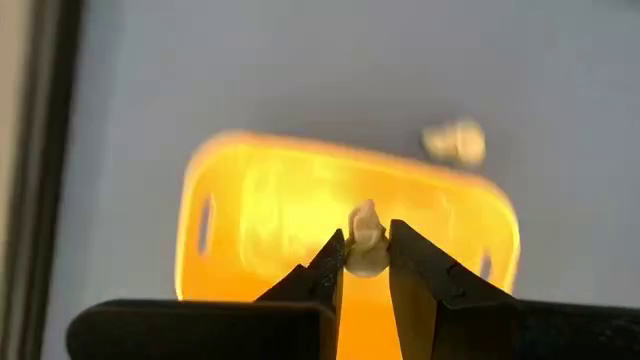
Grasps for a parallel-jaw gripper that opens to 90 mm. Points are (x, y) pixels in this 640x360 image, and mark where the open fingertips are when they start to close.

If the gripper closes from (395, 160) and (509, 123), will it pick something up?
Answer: Yes

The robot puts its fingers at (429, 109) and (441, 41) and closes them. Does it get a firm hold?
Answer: No

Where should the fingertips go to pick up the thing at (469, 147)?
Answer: [[448, 178], [455, 107]]

